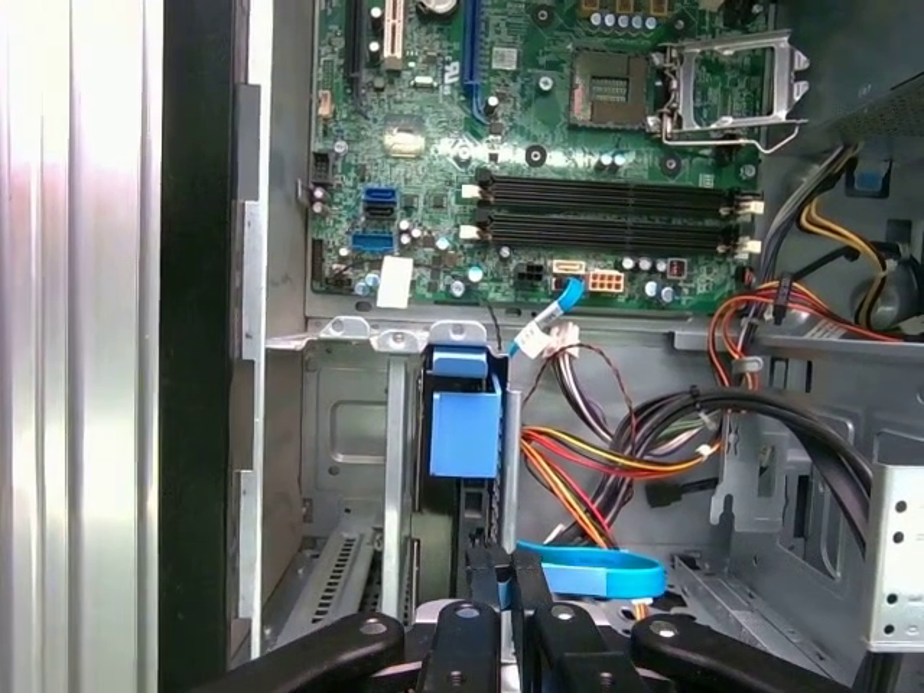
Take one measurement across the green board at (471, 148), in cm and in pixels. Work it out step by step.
Physical span ~ 24.2 cm
Edges: (313, 143), (758, 158)
Span in pixels = sqrt((758 - 313)**2 + (158 - 143)**2) = 445 px
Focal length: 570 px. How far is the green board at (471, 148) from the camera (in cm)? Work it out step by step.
Distance from the camera = focal length * physical span / span in pixels = 570 * 24.2 / 445 = 31.0 cm
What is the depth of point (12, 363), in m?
0.322
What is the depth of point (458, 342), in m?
0.172
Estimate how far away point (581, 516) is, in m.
0.261
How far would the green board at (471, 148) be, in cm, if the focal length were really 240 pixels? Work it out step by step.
Distance from the camera = focal length * physical span / span in pixels = 240 * 24.2 / 445 = 13.1 cm
